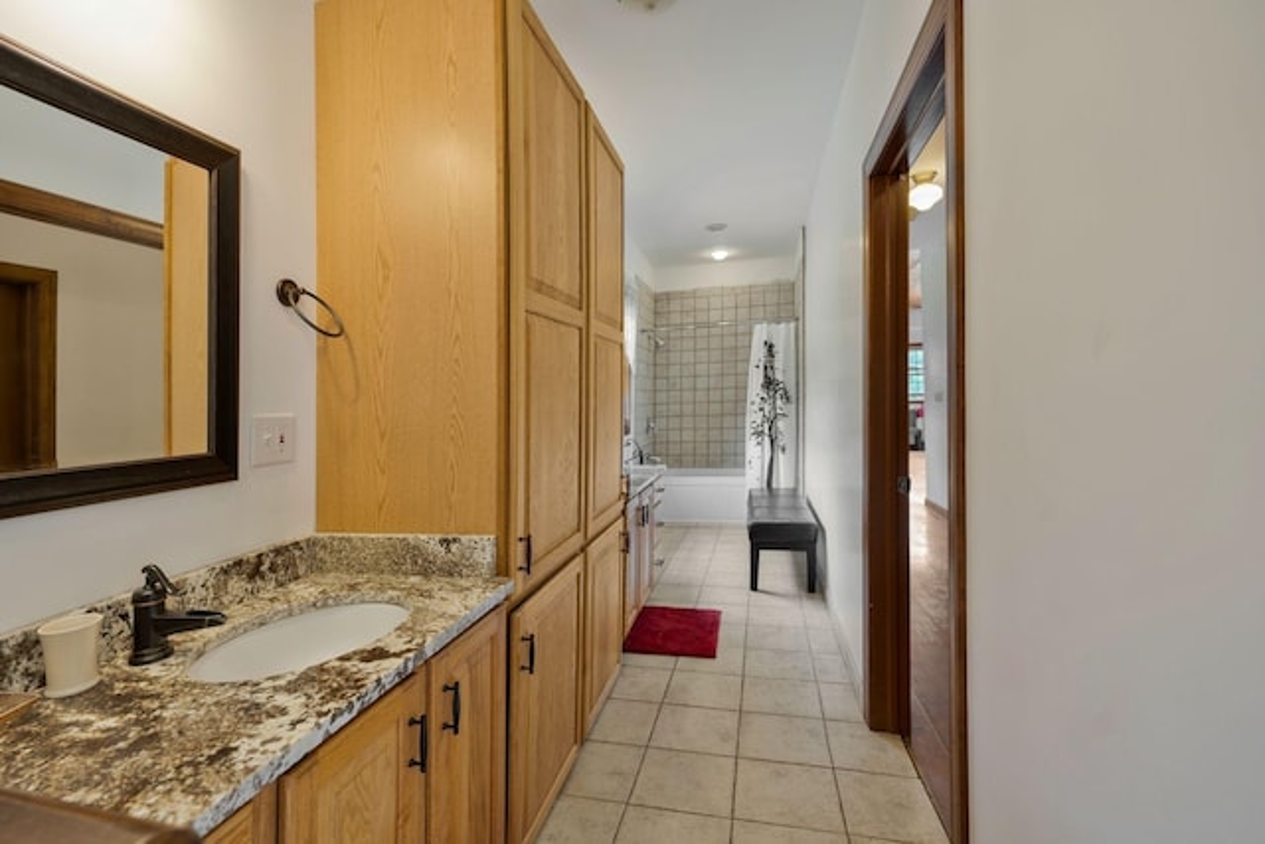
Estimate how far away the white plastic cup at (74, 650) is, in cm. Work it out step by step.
Edge pixels: (70, 613), (70, 696)
Real span ≈ 12.5 cm
Span in the image = 696 - 613 = 83 px
Focal length ≈ 560 px
Depth = focal length · real span / span in the image = 560 · 12.5 / 83 = 84.3 cm
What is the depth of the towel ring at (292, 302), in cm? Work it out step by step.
Edge pixels: (277, 282), (344, 336)
Real span ≈ 21.6 cm
Span in the image = √((344 - 277)² + (336 - 282)²) = 86 px
Depth = focal length · real span / span in the image = 560 · 21.6 / 86 = 140.7 cm
